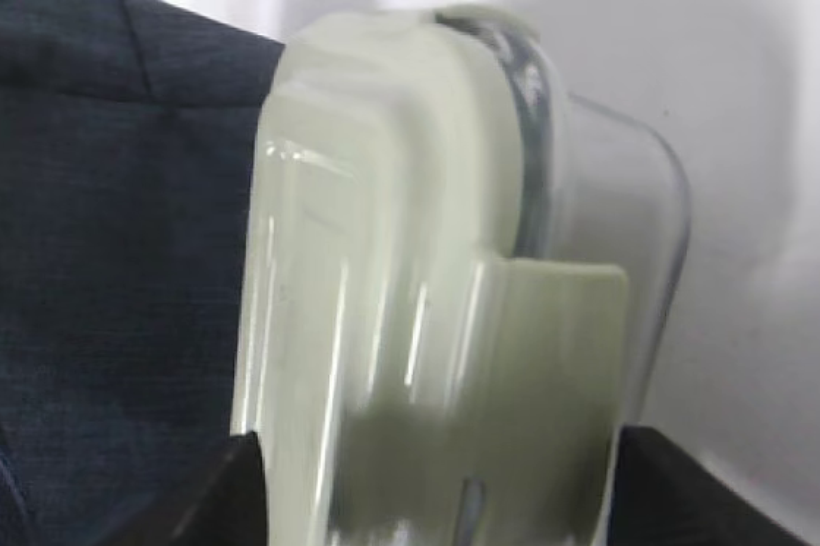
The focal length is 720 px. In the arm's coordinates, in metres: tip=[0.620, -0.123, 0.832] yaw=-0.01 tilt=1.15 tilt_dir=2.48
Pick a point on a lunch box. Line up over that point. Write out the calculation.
Lunch box: at (397, 366)
Going straight down, the gripper lands at: (437, 475)
Offset right in the picture ≈ 0.006 m (as if seen from straight overhead; perspective puts the point's pixel left of the landing spot)
Offset up in the picture ≈ 0.017 m
Picture right, in the arm's axes = (cos(yaw), sin(yaw)) = (cos(-0.01), sin(-0.01)) = (1.000, -0.010)
Picture up, in the arm's axes = (-sin(yaw), cos(yaw)) = (0.010, 1.000)
Move = offset right × picture right + offset up × picture up = 0.006 × (1.000, -0.010) + 0.017 × (0.010, 1.000) = (0.006, 0.017) m
New position = tip + move = (0.620, -0.123) + (0.006, 0.017) = (0.626, -0.106) m
Length of the move = √(0.006² + 0.017²) = 0.018 m
Lined up before moving (within 0.02 m)? 0.018 < 0.02, so yes
